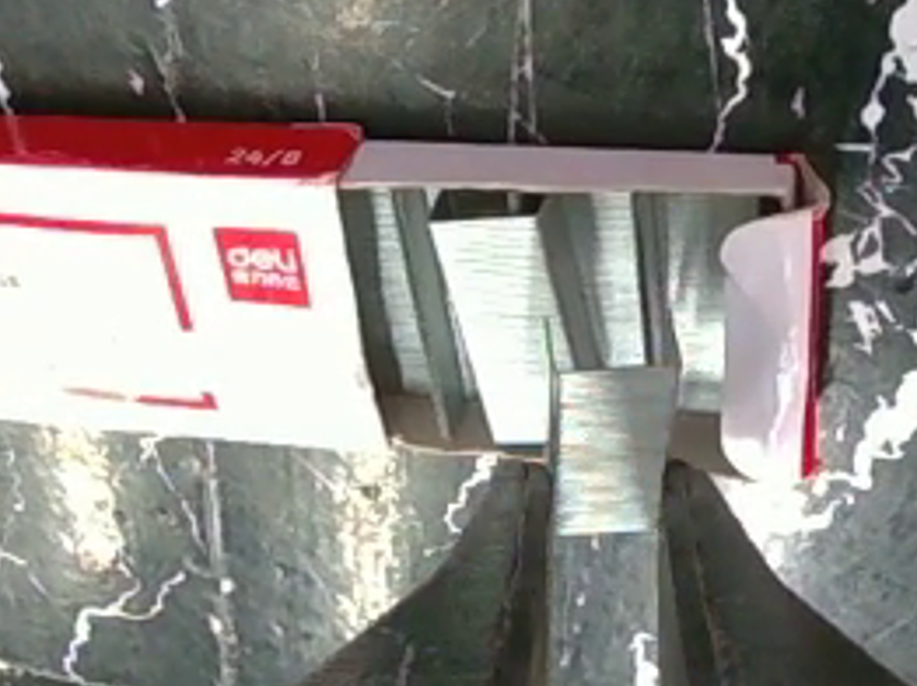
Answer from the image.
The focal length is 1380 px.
The span of the staple strip at 617,432 from edge to edge is 0.013 m.
The real-world length of the staple strip at 617,432 comes to approximately 0.018 m.
The camera is separated from the staple strip at 617,432 by 0.148 m.
